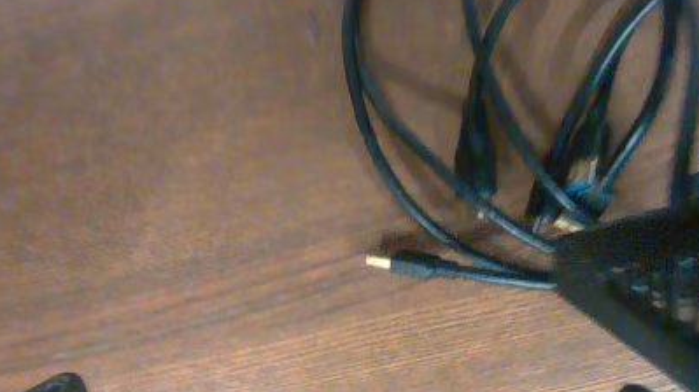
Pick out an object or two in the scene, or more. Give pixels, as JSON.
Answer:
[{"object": "thin black flexible cables", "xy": [571, 182]}]

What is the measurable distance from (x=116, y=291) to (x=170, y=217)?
0.044 meters

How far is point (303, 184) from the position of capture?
26.8cm

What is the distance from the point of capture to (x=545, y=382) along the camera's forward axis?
0.242 metres

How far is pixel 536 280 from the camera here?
24.4 cm

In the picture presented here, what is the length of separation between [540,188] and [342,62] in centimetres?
10.9

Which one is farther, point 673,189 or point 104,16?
point 104,16

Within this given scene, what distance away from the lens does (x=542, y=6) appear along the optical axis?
10.28 inches

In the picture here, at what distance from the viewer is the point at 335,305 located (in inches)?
10.20

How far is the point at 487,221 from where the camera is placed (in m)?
0.253

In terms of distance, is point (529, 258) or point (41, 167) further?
point (41, 167)

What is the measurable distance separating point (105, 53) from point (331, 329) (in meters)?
0.179

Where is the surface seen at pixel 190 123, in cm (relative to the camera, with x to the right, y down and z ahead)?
(-7.8, -3.5, 28.0)

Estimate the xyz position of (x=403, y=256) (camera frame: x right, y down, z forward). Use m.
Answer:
(0.024, 0.027, 0.254)

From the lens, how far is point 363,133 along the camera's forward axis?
26.4cm

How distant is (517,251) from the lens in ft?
0.820

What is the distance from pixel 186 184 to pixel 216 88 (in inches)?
1.93
